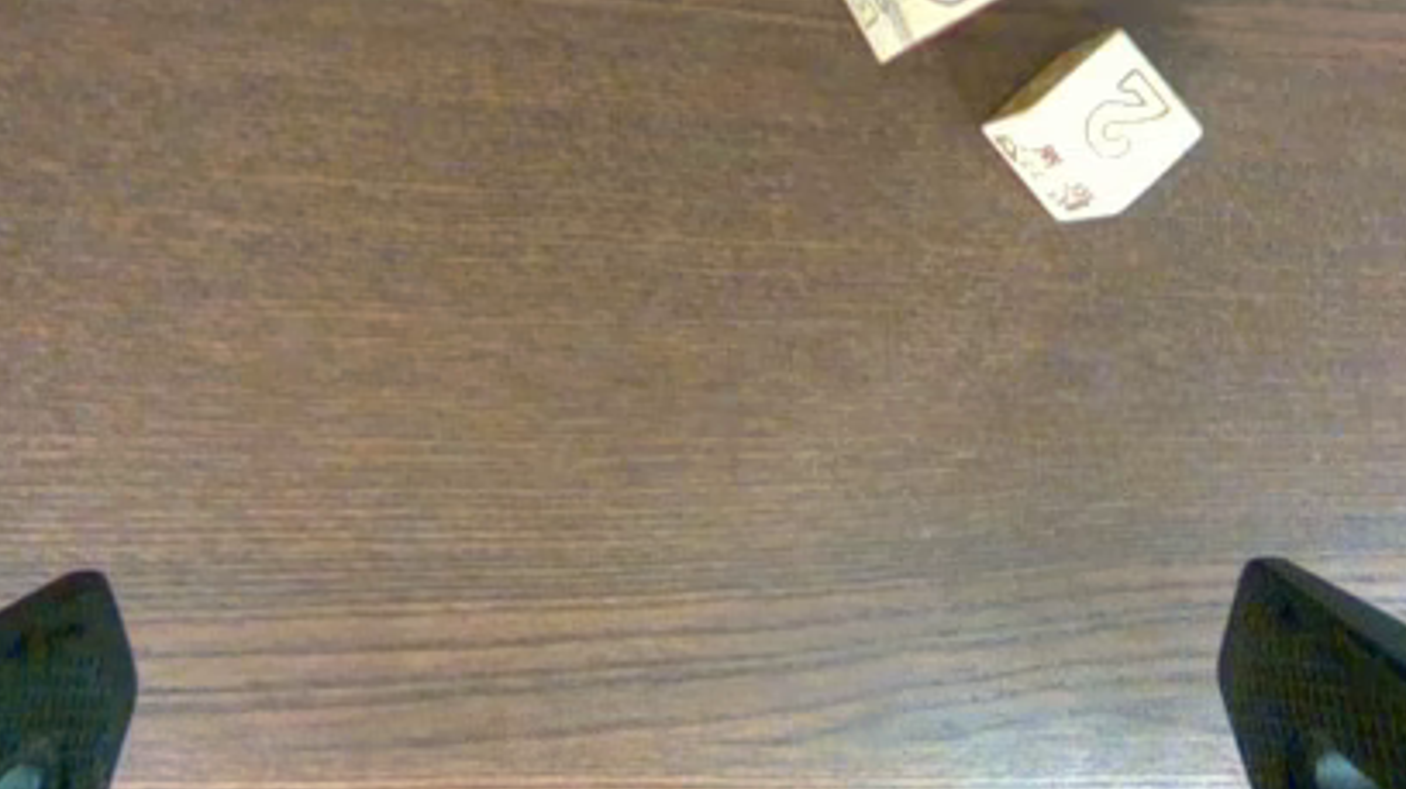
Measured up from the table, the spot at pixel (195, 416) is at 0 cm.
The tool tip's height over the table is 17 cm.
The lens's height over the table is 26 cm.
